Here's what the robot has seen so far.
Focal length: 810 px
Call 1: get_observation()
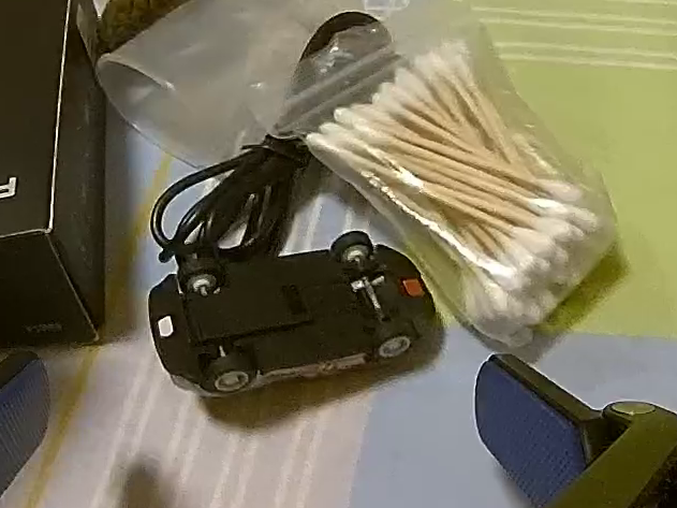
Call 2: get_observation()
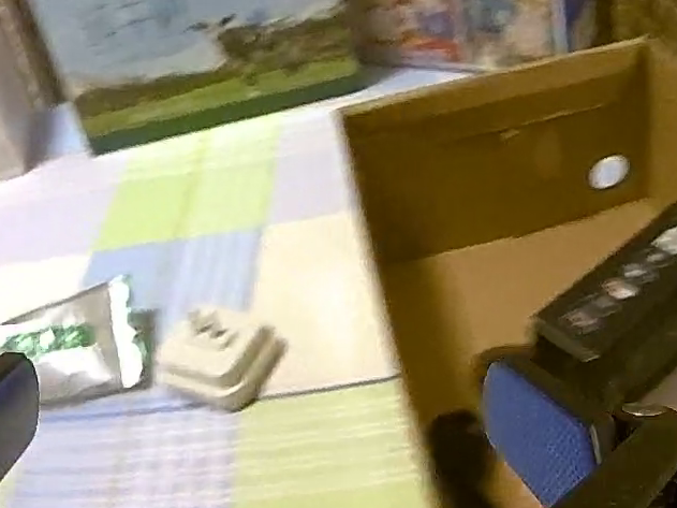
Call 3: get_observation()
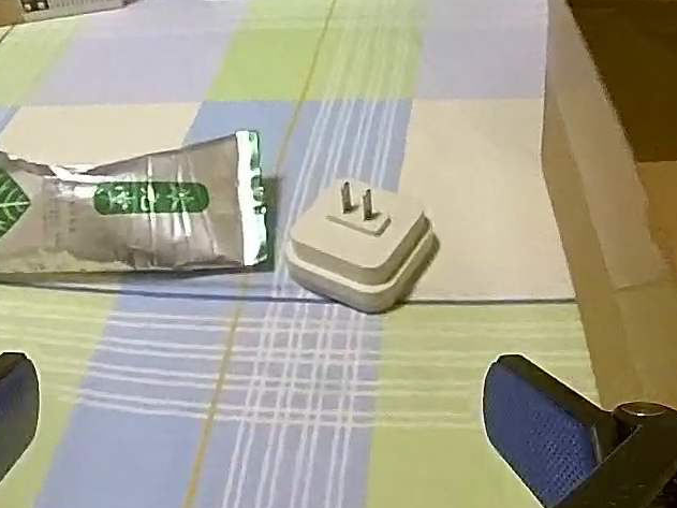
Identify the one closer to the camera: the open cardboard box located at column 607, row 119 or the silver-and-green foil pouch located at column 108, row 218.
the open cardboard box
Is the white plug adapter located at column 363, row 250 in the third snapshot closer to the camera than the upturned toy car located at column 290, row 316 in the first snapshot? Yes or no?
no
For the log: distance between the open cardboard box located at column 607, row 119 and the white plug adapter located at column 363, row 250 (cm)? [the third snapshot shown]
around 14.7 centimetres
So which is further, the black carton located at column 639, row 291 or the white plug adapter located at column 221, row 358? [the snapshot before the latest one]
the white plug adapter
